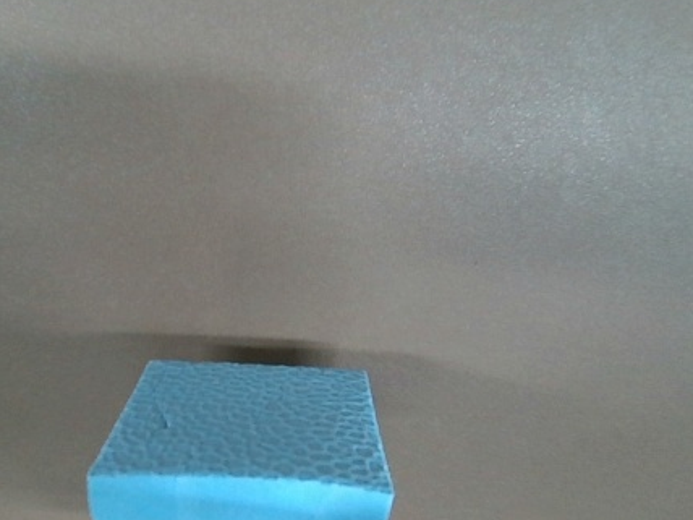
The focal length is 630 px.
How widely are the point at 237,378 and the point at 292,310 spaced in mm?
42

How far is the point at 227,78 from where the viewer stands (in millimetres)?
177

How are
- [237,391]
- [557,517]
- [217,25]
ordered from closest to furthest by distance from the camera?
[237,391]
[217,25]
[557,517]

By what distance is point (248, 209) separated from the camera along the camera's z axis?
18.5 centimetres

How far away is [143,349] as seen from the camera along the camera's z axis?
19.1 centimetres

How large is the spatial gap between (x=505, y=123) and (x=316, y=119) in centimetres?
5.5

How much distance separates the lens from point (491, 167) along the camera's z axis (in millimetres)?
191

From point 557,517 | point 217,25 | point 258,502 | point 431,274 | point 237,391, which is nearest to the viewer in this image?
point 258,502

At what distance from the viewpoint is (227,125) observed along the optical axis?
0.180m

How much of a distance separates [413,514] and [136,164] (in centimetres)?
14.7

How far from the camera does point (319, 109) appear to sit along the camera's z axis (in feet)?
0.595

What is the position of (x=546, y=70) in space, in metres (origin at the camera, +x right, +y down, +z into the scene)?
(0.056, -0.054, 0.186)

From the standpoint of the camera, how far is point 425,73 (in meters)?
0.183

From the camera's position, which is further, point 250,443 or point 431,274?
point 431,274

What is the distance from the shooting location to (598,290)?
0.203m

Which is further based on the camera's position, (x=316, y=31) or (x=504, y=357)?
(x=504, y=357)

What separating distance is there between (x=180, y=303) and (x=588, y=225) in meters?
0.127

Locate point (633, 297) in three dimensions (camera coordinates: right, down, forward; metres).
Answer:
(0.089, 0.012, 0.205)

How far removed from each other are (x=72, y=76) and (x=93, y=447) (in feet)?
0.381

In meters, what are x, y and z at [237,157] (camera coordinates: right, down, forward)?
(-0.032, -0.030, 0.182)

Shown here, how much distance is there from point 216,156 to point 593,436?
15.3 centimetres

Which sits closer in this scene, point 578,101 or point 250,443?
point 250,443

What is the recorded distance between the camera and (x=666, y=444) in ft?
0.715
